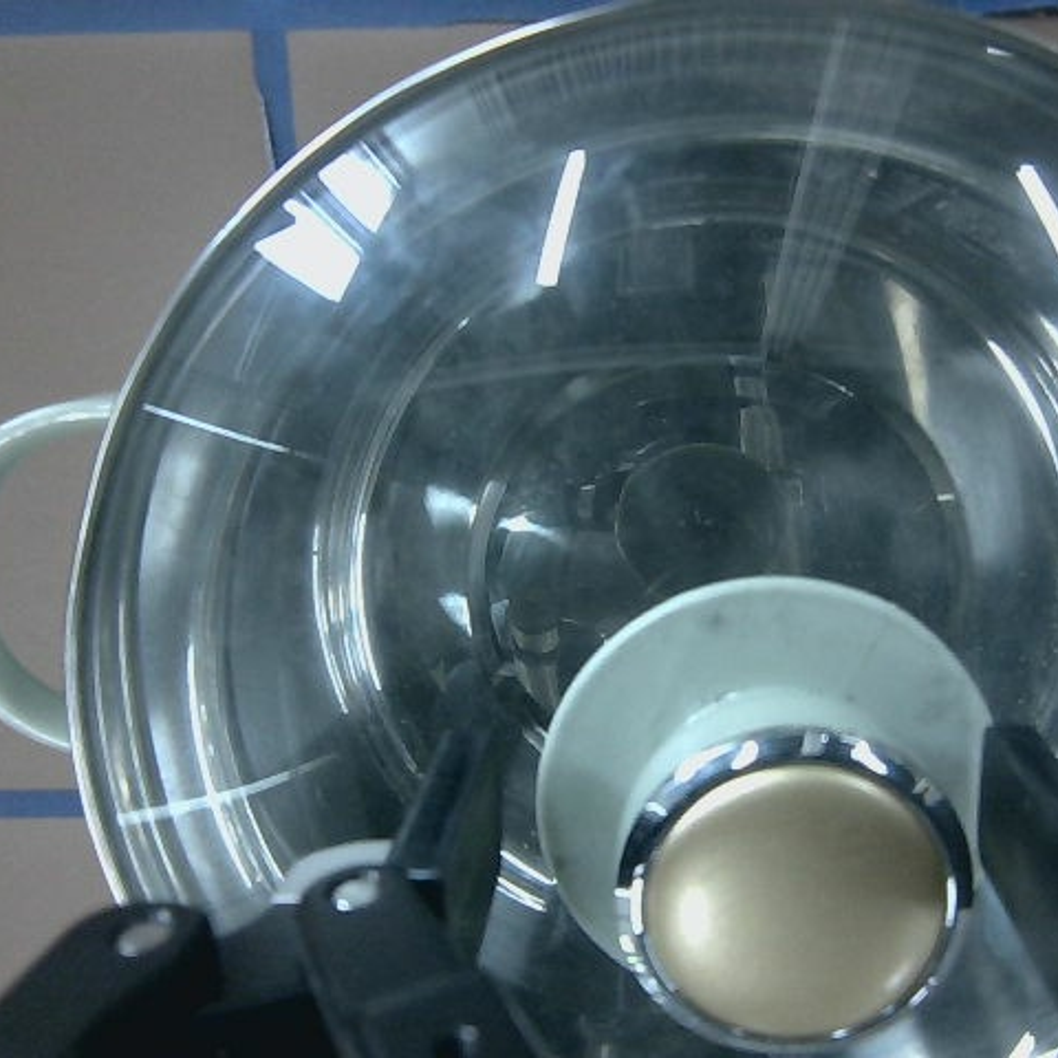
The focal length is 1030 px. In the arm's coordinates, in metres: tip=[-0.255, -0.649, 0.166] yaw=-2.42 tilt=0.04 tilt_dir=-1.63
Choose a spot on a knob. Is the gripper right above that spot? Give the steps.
Knob: pixel (796, 891)
Spot straight below the gripper: (740, 775)
Gap right in the image ≈ 0.004 m
Gap up in the image ≈ 0.002 m
Image right, in the arm's axes = (cos(yaw), sin(yaw)) = (cos(-2.42), sin(-2.42)) = (-0.751, -0.661)
Image up, in the arm's axes = (-sin(yaw), cos(yaw)) = (0.661, -0.751)
Move = gap right × image right + gap up × image up = 0.004 × (-0.751, -0.661) + 0.002 × (0.661, -0.751) = (-0.002, -0.004) m
Goal = tip + move = (-0.255, -0.649) + (-0.002, -0.004) = (-0.257, -0.653) m
Length of the move = √((-0.002)² + (-0.004)²) = 0.004 m
Lined up (within 0.02 m)? 0.004 < 0.02, so yes
